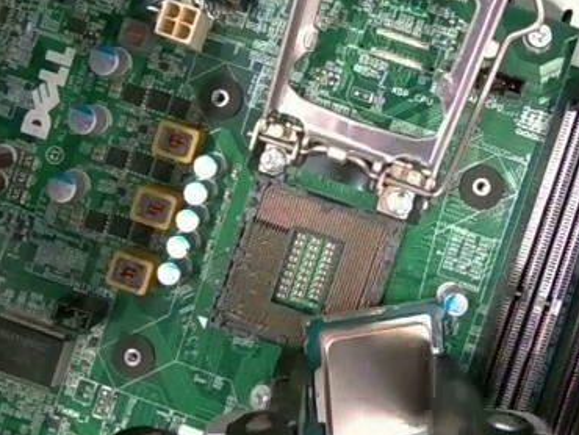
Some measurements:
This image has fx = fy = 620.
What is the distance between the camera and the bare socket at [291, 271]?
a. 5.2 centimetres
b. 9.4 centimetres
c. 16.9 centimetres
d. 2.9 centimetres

c

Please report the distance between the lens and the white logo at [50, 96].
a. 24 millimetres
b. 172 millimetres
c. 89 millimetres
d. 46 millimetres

b

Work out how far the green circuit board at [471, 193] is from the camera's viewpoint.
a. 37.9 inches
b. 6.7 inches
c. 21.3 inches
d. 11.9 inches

b

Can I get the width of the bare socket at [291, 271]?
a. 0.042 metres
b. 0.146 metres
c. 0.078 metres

a

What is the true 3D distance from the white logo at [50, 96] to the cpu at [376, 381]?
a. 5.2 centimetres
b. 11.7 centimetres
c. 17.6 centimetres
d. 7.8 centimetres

b

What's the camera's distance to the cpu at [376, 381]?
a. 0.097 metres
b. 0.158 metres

b

